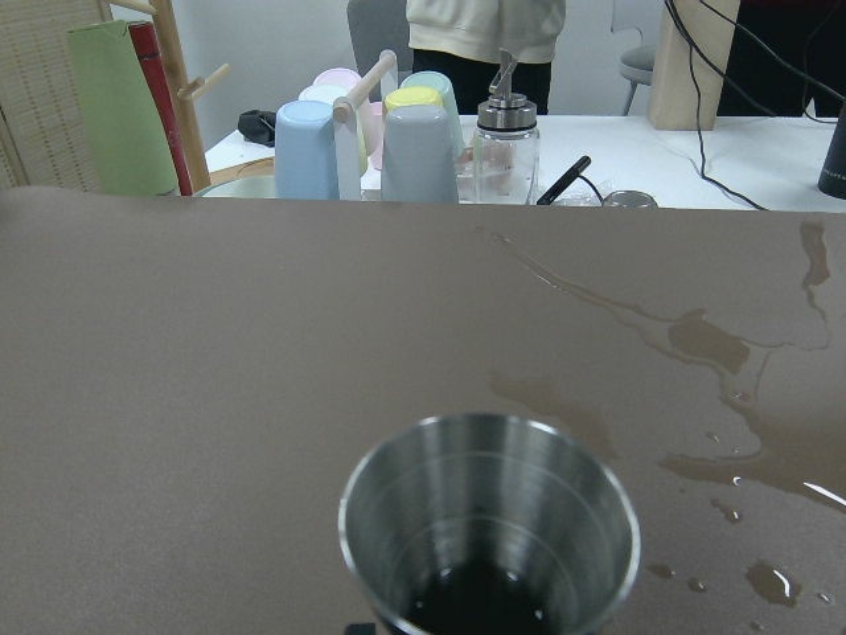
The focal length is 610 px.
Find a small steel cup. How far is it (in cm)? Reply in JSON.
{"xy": [483, 523], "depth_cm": 12.4}
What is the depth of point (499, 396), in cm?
30.1
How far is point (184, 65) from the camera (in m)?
0.724
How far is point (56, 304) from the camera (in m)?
0.384
